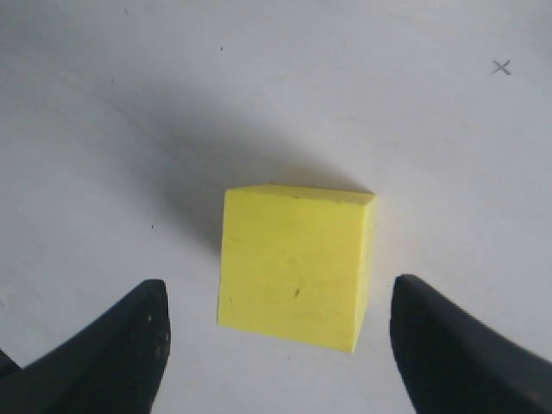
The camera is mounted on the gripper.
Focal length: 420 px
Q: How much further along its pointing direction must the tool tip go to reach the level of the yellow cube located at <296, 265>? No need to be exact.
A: Around 0.05 m to go.
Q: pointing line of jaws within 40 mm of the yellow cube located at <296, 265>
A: Yes.
